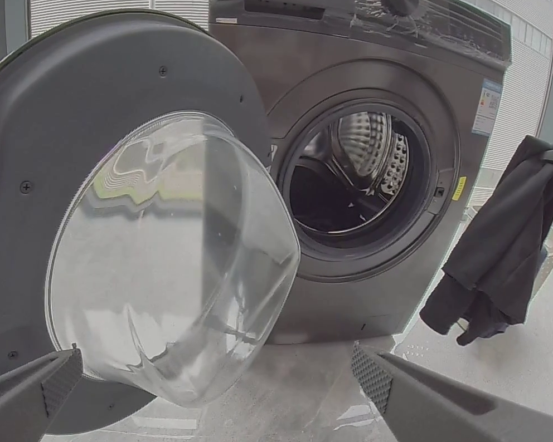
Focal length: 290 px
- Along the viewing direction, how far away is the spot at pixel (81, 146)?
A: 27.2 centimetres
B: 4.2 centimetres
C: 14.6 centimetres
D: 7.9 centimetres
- C
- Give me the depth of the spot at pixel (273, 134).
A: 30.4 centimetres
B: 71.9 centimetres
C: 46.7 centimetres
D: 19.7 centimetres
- C
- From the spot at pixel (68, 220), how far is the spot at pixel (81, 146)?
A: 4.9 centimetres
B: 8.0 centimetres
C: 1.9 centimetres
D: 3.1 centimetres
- A
